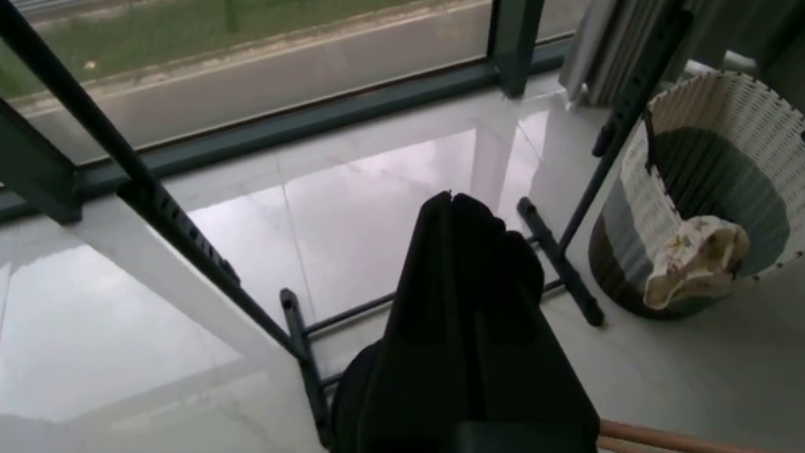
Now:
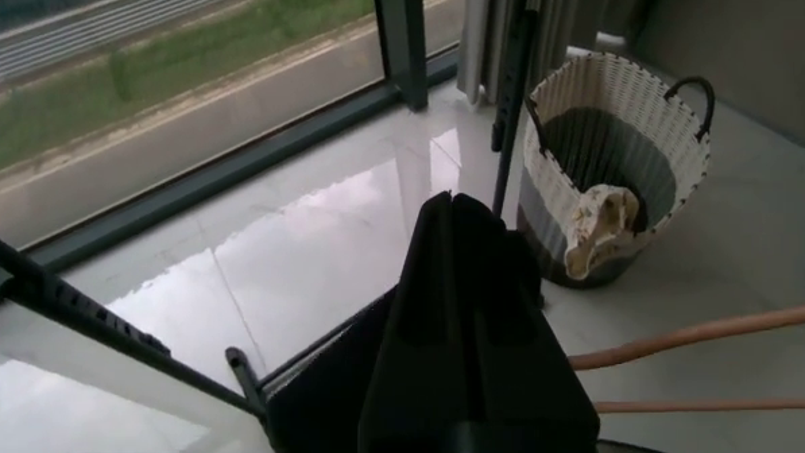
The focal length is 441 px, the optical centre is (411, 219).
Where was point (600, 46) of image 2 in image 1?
[728, 66]
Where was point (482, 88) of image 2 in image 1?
[584, 86]
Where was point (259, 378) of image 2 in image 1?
[306, 324]
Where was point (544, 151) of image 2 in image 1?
[649, 166]
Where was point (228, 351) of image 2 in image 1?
[283, 291]
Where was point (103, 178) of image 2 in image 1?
[200, 101]
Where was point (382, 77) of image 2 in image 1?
[483, 55]
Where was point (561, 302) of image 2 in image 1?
[621, 326]
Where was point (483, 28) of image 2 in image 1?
[604, 23]
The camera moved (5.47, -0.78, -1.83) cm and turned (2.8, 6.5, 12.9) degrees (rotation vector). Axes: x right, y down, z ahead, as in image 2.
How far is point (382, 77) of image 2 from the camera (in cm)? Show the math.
Same point in image 1: (483, 55)
Lens distortion: small
With the camera's turn undone = (483, 55) rotated by (-2.8, -6.5, -12.9) degrees = (397, 74)
Disparity in x = 397 - 382 = 15 px
Pixels from centre = 397 - 411 = -14 px
Depth = (focal length * move right - pixels from centre * move ahead) / disparity = (441 * 5.47 - (-14) * (-1.83)) / 15 = (2412.27 - 25.62) / 15 = 2386.65 / 15 = 159.1 cm
